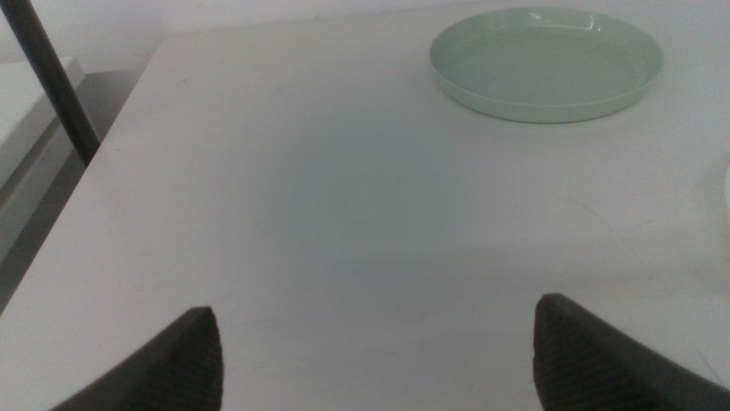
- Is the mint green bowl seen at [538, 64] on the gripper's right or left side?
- Right, I think.
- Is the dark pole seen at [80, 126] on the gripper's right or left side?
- Left, I think.
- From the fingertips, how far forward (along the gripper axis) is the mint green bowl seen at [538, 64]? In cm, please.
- 36.3 cm ahead.
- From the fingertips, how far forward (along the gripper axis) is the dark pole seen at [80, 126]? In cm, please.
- 31.0 cm or so.
